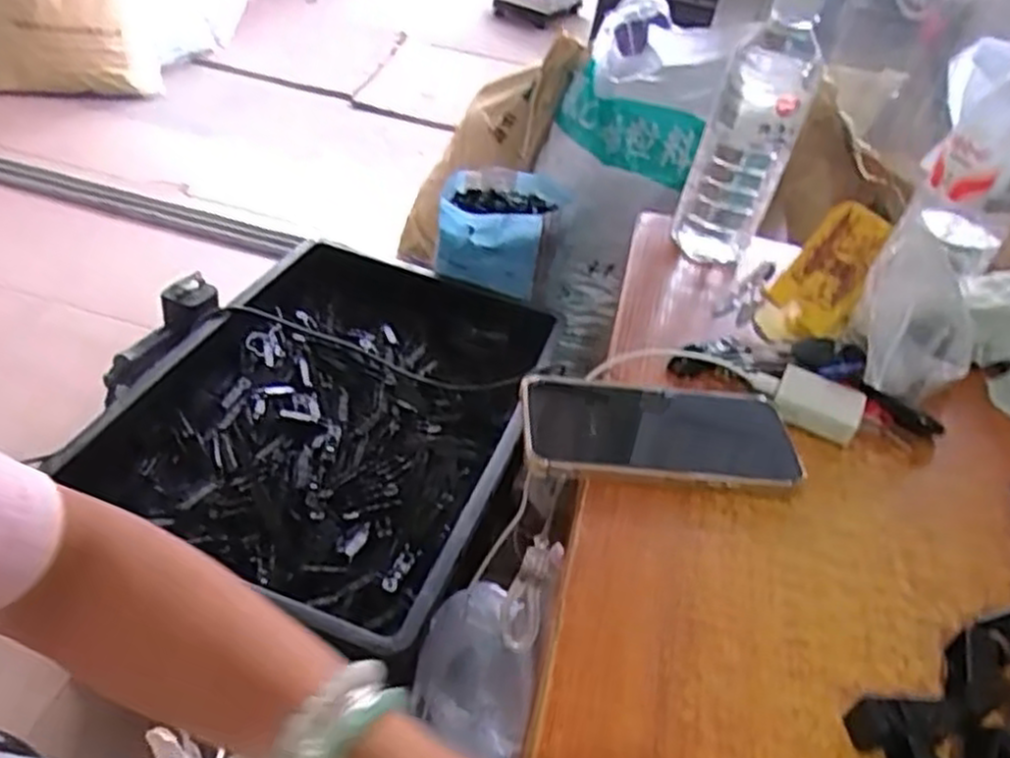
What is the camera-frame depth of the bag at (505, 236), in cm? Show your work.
Edges: (500, 169), (500, 295)
Physical span across the line of sight ≈ 19.3 cm
Apparent span = 295 - 169 = 126 px
Focal length ≈ 770 px
Distance = focal length · physical span / apparent span = 770 · 19.3 / 126 = 117.9 cm
